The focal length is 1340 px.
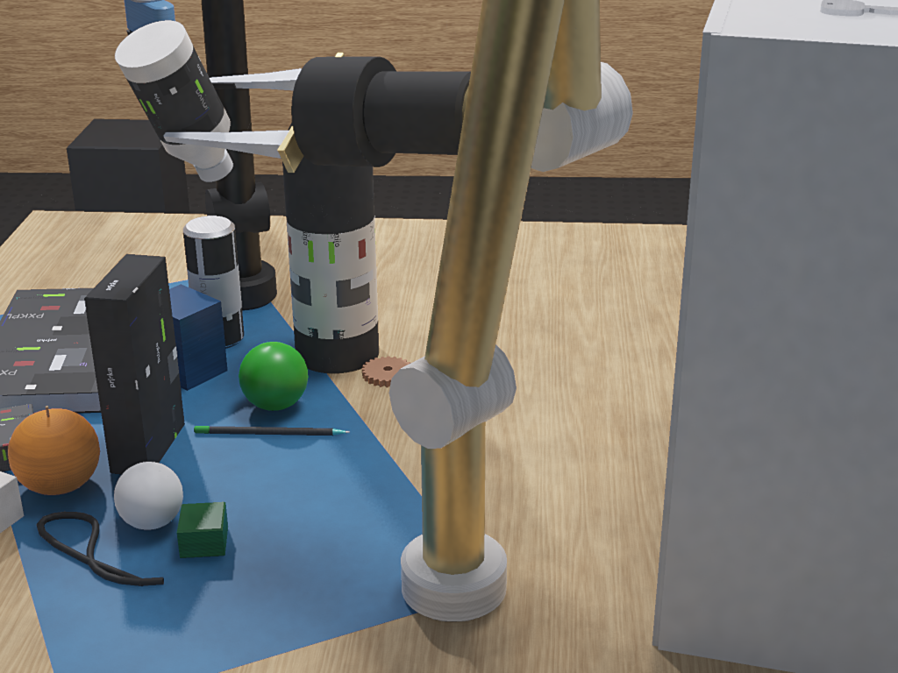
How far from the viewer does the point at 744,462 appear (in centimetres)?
90.4

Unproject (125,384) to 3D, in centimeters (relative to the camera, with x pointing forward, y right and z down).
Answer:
(115.9, -28.0, 4.1)

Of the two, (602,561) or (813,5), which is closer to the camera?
(813,5)

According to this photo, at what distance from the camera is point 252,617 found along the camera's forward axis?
1.031 metres

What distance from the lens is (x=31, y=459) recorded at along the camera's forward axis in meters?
1.138

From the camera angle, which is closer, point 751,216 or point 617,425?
point 751,216

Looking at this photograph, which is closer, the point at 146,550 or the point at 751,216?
the point at 751,216

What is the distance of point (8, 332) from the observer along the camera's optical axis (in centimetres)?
140.4

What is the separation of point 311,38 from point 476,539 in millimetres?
2871

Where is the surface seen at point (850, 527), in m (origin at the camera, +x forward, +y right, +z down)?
(0.906, 0.272, 0.130)

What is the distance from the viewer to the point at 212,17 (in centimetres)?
134.5

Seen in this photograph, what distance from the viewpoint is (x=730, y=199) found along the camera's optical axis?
823mm

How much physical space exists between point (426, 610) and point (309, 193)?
448 millimetres

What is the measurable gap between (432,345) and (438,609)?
8.55 inches

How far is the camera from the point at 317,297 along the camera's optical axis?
4.367 ft

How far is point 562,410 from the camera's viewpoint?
1302mm

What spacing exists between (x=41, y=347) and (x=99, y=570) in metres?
0.375
